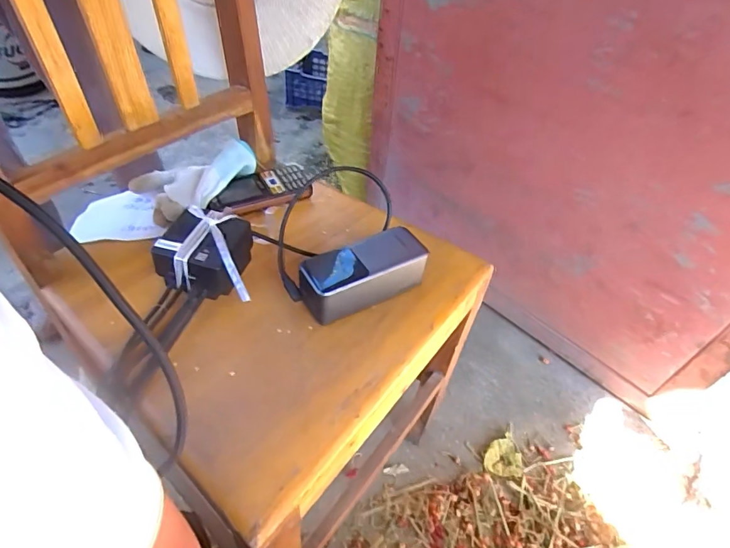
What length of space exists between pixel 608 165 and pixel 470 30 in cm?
31.2

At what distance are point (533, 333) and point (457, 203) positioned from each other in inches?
12.50

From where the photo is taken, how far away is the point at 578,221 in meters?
0.77

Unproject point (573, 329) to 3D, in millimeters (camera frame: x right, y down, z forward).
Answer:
(403, 107, 886)

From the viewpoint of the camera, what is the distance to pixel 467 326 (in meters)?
0.60

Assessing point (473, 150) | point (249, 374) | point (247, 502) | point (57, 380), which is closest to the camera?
point (57, 380)

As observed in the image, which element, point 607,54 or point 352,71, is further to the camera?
point 352,71

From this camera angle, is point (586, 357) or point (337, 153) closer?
point (586, 357)

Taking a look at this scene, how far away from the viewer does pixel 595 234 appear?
759 mm

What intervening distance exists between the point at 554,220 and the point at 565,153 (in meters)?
0.13

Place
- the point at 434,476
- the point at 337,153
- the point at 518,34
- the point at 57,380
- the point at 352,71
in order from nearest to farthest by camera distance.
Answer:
the point at 57,380 < the point at 518,34 < the point at 434,476 < the point at 352,71 < the point at 337,153

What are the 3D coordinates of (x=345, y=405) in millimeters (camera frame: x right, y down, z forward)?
(-17, 115, 402)

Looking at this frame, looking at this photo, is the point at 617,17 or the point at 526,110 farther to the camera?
the point at 526,110

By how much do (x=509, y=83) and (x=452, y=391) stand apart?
1.897 ft

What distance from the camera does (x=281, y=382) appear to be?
16.33 inches

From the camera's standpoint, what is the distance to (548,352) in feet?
3.19

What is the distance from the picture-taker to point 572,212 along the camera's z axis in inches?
30.51

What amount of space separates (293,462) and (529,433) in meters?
0.63

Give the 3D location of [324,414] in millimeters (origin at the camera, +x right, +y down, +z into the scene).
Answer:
(-35, 120, 393)

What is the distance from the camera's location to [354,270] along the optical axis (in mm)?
448

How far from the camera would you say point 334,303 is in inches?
17.56

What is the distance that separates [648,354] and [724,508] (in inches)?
10.58

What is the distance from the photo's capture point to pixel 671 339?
29.98 inches
